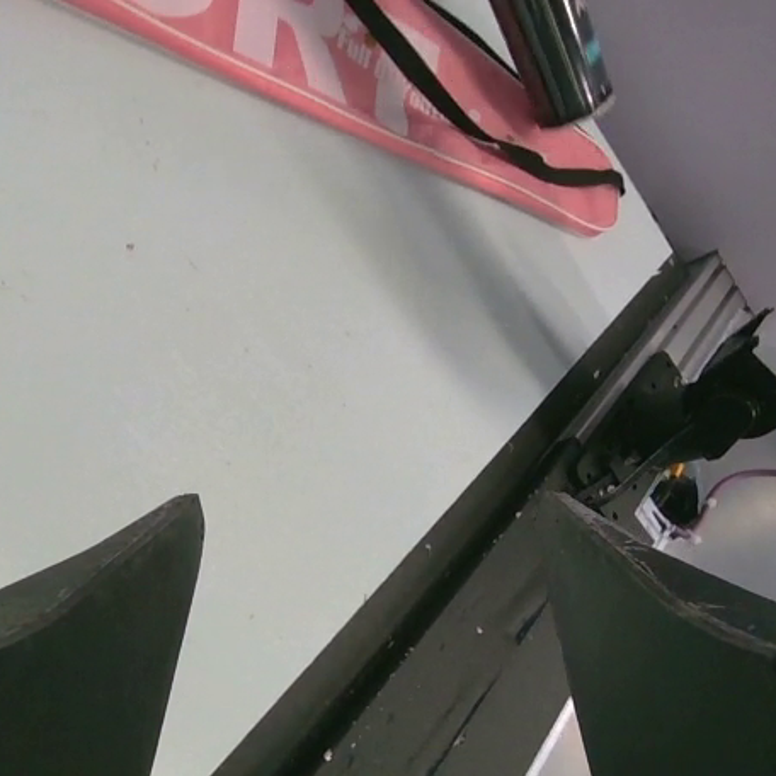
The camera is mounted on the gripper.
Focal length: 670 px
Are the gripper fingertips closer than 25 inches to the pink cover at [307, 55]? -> Yep
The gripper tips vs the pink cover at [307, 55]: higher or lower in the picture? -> Lower
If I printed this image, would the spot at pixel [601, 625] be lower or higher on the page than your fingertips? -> Lower
